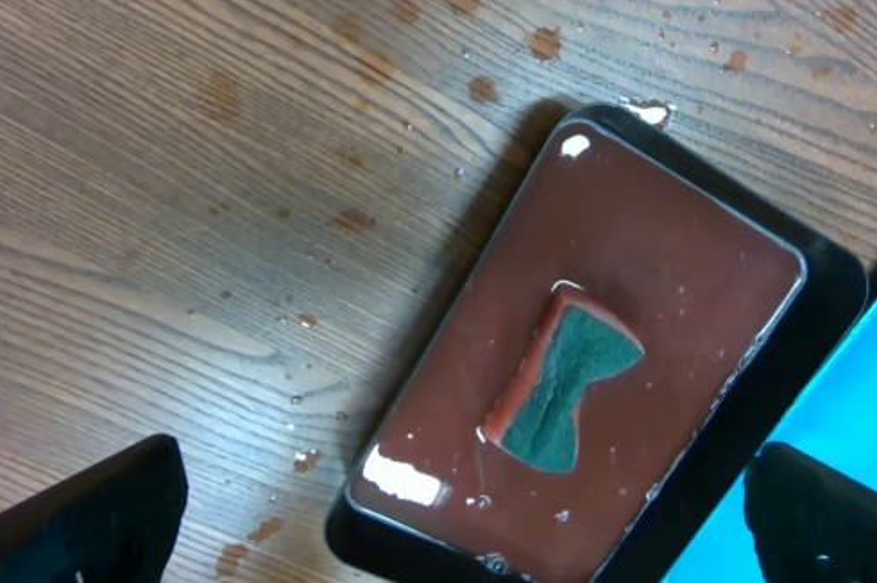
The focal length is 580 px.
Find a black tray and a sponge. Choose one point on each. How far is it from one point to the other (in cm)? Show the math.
Black tray: pixel (376, 546), depth ≈ 32.9 cm
Sponge: pixel (586, 347), depth ≈ 31.8 cm
Difference in the image plane ≈ 16.4 cm
Depth difference = 32.9 - 31.8 = 1.1 cm
Straight-line distance = √(difference in the image plane² + depth difference²) = √(16.4² + 1.1²) = 16.4 cm
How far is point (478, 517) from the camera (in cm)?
34.7
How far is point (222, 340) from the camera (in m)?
0.310
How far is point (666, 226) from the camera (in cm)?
31.2
